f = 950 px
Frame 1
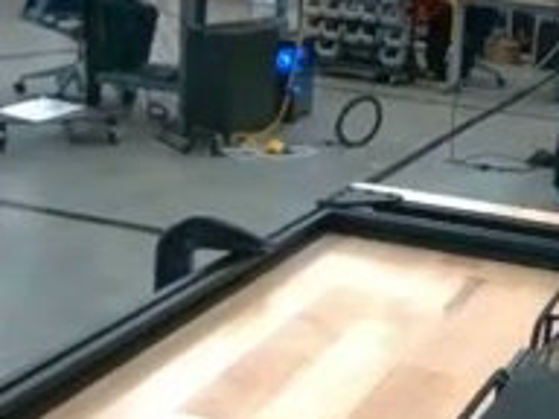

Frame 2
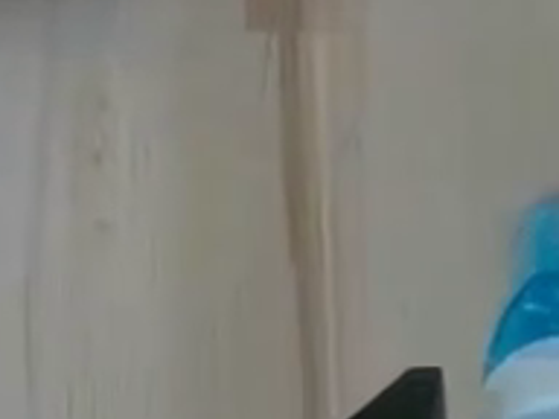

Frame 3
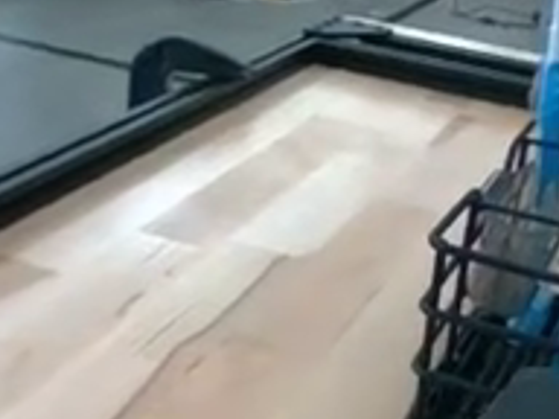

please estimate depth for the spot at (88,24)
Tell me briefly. Estimated at 3.37 metres.
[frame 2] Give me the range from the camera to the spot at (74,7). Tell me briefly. About 0.20 metres.
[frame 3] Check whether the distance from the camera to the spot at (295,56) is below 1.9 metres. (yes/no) Yes
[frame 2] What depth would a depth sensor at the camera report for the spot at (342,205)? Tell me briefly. Estimated at 0.19 metres.
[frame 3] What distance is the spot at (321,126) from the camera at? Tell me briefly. Somewhere near 0.67 metres.
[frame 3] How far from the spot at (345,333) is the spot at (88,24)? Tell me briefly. Roughly 3.08 metres.
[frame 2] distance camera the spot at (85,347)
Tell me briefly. It's 0.21 metres away.
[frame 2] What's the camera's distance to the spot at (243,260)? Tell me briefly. That's 0.20 metres.
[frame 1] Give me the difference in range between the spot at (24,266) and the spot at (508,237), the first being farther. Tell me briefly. Approximately 2.03 metres.
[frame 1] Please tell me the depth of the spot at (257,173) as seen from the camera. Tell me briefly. Around 3.63 metres.
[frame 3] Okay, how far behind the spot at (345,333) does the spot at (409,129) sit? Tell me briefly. The gap is 0.23 metres.
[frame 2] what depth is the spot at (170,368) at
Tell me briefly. It's roughly 0.20 metres from the lens.
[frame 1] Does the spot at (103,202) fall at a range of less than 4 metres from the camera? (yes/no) Yes
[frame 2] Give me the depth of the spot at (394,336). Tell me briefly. It's 0.19 metres away.
